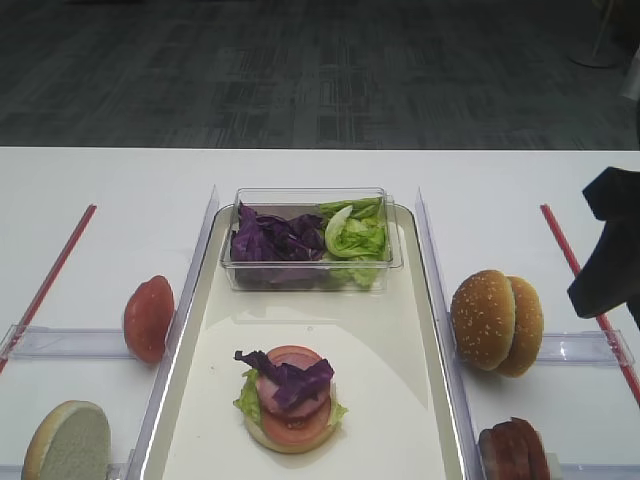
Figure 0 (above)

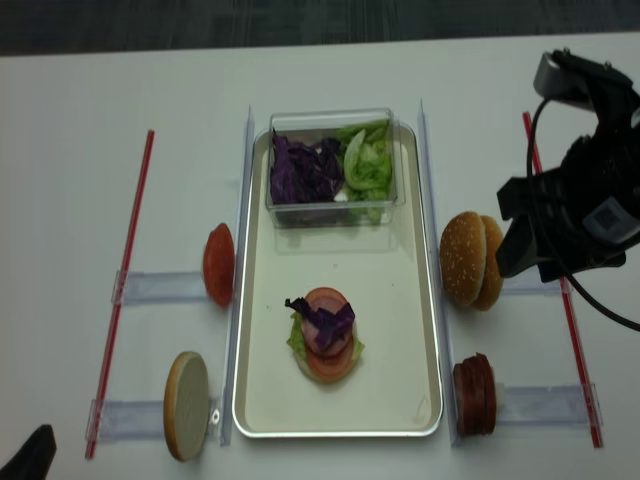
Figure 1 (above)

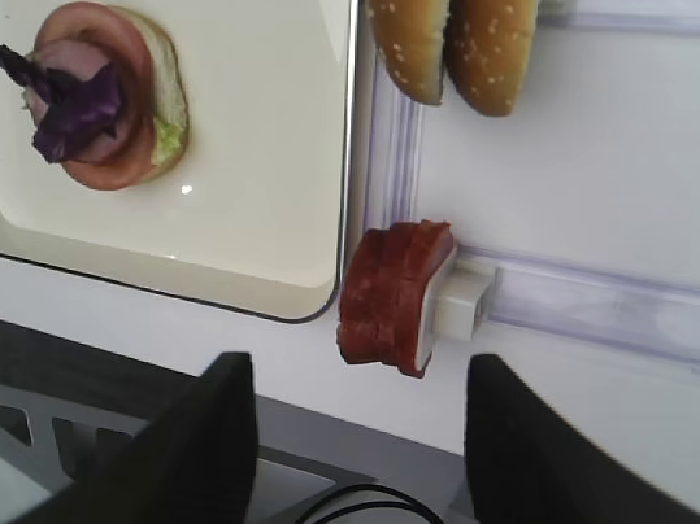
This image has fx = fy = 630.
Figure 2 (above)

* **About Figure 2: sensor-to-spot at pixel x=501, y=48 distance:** 19.0 cm
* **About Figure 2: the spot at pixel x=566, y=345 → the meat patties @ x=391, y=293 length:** 9.5 cm
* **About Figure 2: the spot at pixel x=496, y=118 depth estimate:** 27.1 cm
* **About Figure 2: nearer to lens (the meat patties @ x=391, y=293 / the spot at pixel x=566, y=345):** the meat patties @ x=391, y=293
